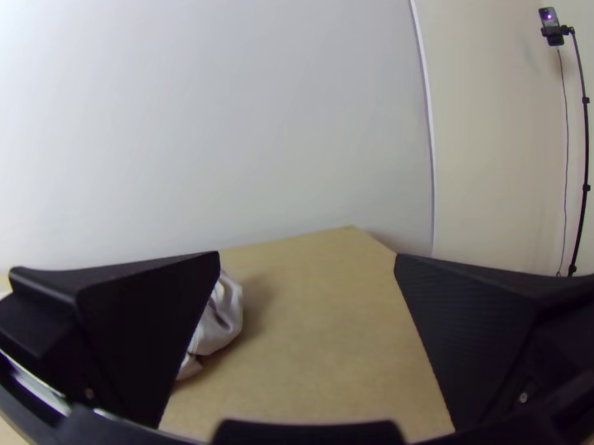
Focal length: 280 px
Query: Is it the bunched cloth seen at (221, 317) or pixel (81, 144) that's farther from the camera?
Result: pixel (81, 144)
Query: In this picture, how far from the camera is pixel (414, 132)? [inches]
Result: 25.3
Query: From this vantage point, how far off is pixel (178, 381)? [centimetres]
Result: 22.9
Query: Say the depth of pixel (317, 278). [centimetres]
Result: 40.9
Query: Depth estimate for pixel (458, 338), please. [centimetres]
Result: 6.4
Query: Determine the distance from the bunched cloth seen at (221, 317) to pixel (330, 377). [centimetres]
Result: 13.4
